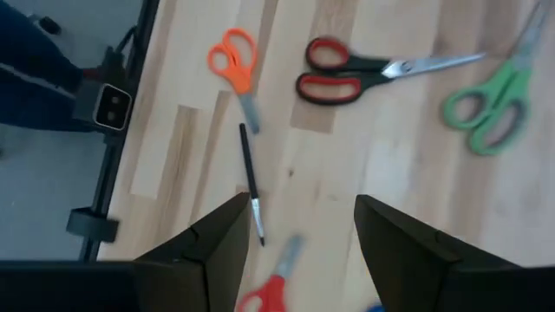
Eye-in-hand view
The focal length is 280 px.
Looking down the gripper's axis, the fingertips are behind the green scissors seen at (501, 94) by 203 mm.
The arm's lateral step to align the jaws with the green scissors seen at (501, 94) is 225 mm right.
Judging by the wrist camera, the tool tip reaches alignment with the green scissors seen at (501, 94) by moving up.
